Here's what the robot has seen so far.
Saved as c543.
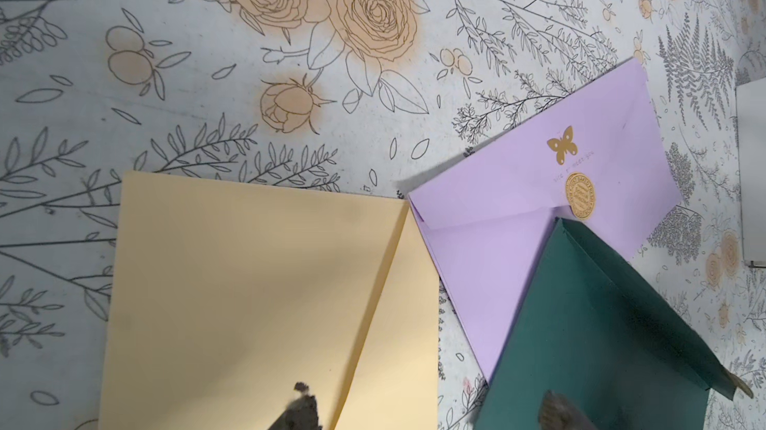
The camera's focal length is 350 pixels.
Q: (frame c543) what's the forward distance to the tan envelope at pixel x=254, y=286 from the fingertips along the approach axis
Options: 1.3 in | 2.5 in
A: 1.3 in
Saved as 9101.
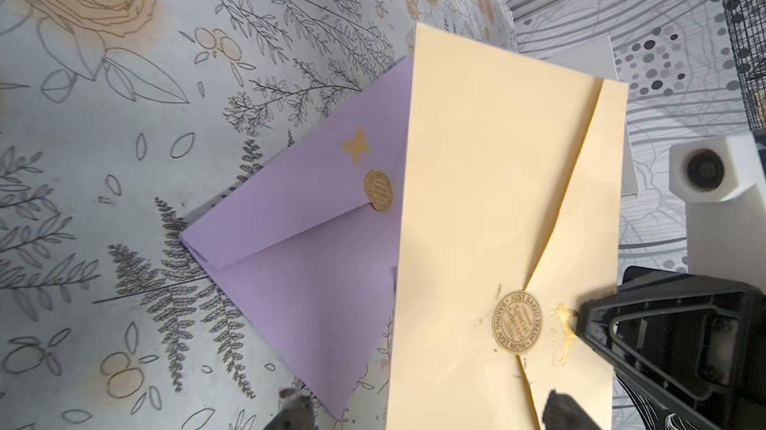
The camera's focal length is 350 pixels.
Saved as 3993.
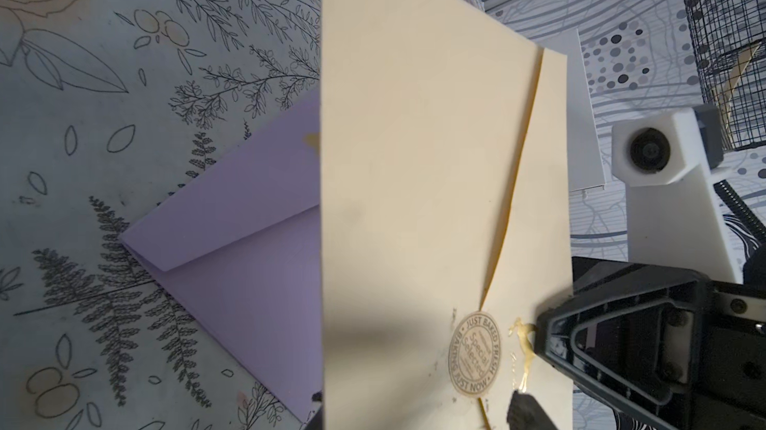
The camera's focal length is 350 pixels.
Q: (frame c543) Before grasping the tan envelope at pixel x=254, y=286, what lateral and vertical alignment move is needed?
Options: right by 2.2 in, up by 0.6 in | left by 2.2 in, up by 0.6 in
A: left by 2.2 in, up by 0.6 in
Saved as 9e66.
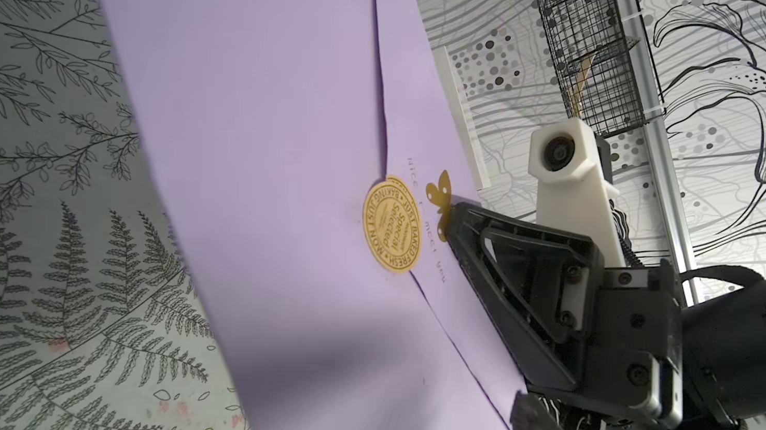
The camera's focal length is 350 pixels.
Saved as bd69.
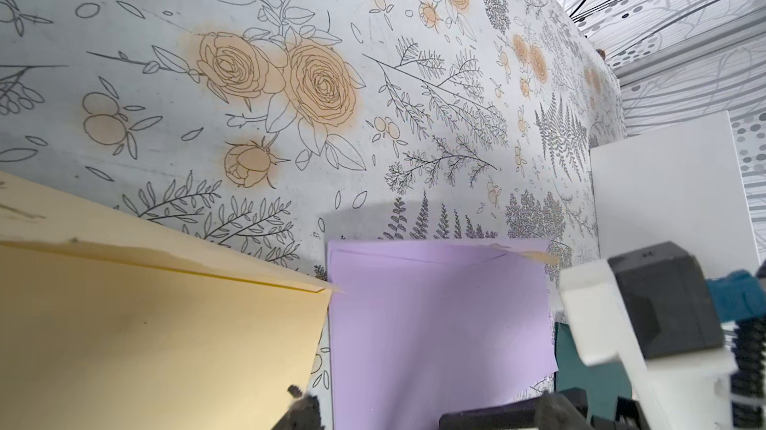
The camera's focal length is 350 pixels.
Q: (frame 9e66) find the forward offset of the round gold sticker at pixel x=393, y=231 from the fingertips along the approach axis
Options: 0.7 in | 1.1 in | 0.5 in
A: 1.1 in
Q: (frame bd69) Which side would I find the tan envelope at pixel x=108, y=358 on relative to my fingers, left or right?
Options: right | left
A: left
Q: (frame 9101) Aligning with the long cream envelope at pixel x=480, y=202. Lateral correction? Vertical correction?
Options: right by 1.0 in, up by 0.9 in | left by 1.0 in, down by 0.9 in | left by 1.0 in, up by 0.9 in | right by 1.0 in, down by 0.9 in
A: right by 1.0 in, up by 0.9 in
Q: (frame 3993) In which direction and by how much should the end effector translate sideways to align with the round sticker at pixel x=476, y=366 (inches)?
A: Right by 0.7 in
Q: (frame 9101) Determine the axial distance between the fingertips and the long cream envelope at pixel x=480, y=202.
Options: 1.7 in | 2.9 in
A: 2.9 in
